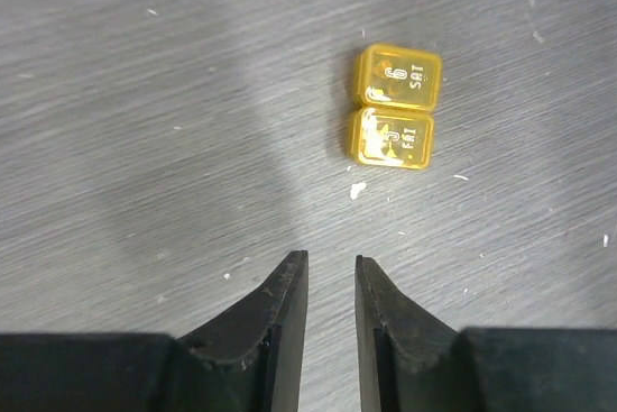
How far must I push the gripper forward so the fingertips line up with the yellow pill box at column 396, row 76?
0.104 meters
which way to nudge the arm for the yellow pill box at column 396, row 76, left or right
Right
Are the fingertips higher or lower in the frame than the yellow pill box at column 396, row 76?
Lower
